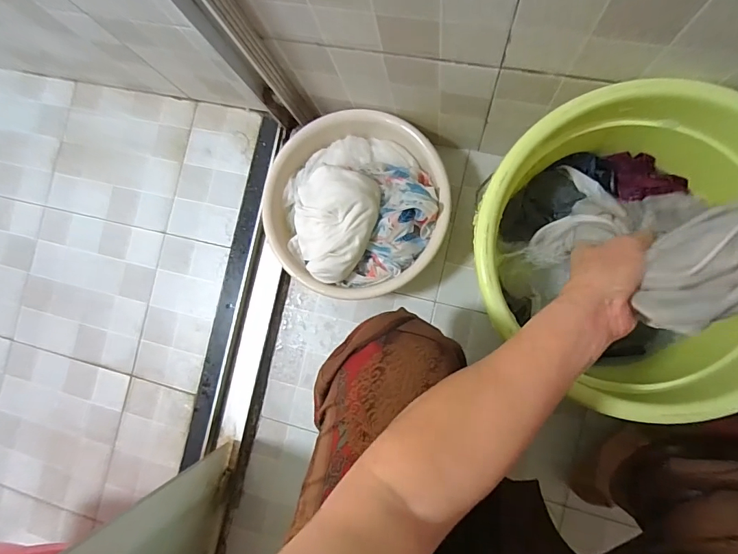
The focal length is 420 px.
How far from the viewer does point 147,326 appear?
2.837 feet

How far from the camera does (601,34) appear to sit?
1.369 feet

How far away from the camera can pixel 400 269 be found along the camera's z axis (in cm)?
70.2

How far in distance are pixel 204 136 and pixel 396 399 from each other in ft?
2.49

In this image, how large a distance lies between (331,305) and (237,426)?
295 millimetres

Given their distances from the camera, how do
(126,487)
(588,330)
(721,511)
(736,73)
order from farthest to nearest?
(126,487), (736,73), (721,511), (588,330)

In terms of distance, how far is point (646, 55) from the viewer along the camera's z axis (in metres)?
0.43

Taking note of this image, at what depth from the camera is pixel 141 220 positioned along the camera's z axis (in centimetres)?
88.0

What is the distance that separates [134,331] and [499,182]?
0.78m

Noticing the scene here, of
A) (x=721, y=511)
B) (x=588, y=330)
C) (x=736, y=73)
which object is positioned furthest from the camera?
(x=736, y=73)

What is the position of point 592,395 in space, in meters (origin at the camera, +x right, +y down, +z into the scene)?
(0.238, 0.126, 0.443)

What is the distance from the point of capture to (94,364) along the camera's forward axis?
33.97 inches

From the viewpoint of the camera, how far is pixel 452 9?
42.7cm

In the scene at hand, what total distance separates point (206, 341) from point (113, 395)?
22.3 centimetres

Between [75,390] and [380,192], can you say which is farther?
[75,390]

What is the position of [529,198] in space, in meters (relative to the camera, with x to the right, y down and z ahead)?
(0.232, -0.114, 0.602)

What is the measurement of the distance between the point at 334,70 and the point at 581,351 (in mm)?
510

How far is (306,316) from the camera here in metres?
0.83

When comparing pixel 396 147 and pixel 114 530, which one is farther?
pixel 396 147

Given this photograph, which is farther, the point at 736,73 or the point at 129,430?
the point at 129,430

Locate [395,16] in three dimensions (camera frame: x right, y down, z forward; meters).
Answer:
(0.029, -0.289, 0.460)

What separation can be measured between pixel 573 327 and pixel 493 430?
10.3cm

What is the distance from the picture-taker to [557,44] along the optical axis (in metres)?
0.45
